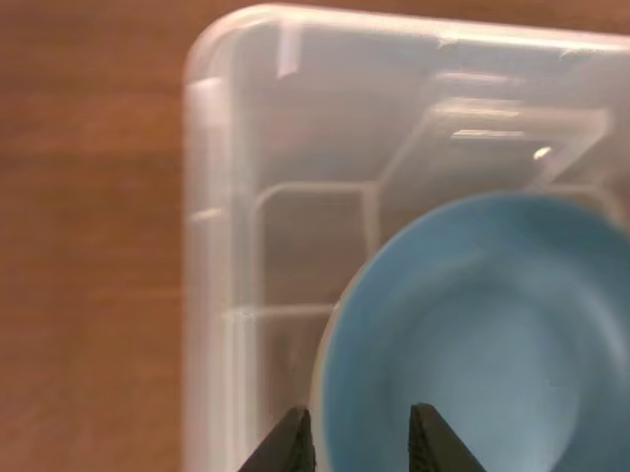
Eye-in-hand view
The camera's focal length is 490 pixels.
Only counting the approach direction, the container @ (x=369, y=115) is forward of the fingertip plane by 15.4 cm.
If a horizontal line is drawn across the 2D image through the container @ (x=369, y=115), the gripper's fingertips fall below it.
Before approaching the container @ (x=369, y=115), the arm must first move 0.2 cm right and 3.4 cm up.
